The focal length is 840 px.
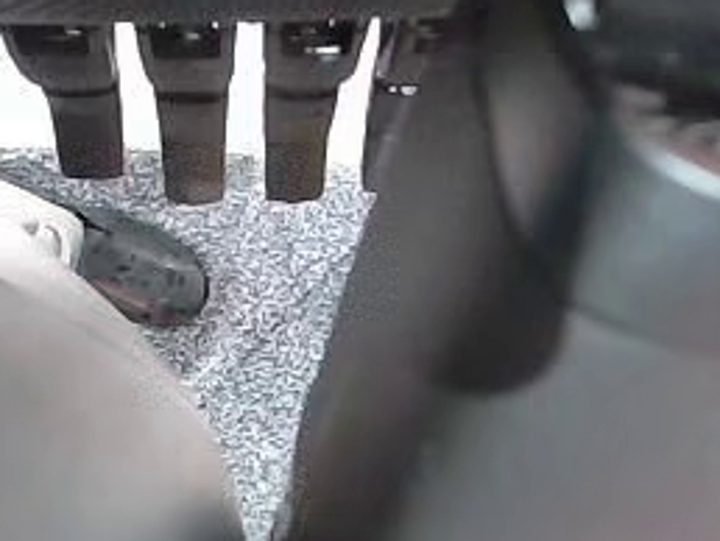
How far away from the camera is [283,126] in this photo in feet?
0.480

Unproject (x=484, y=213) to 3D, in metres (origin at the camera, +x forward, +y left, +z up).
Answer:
(0.067, -0.010, 0.004)

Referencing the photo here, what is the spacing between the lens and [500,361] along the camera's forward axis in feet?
0.225

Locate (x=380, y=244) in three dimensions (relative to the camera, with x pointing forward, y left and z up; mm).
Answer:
(81, -2, 2)

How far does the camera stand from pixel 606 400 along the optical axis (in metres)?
0.068

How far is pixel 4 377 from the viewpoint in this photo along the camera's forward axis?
0.246ft

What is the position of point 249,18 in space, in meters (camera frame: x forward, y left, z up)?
(0.085, 0.011, 0.026)

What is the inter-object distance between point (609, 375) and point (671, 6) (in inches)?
1.07

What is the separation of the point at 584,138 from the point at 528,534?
3.6 cm

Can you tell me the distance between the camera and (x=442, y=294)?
0.236ft

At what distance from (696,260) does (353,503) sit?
0.136ft

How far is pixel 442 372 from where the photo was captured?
0.073m

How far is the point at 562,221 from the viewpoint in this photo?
2.48 inches

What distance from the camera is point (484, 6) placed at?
6.7 centimetres

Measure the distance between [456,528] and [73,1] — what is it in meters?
0.062

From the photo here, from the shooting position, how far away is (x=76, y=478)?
0.248 feet

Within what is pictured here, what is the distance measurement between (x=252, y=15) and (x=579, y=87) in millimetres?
38
